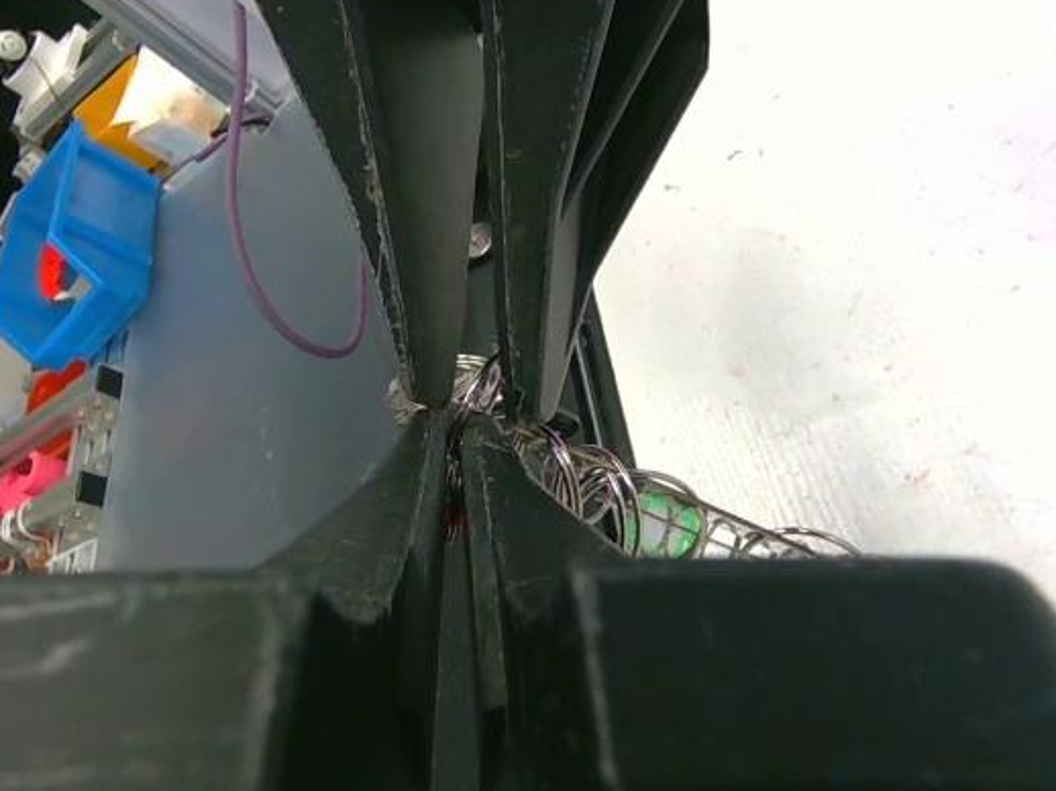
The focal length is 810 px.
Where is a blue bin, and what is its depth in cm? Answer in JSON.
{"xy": [76, 259], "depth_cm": 80.2}
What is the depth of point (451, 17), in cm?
13.9
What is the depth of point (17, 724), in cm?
3.0
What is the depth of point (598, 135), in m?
0.13
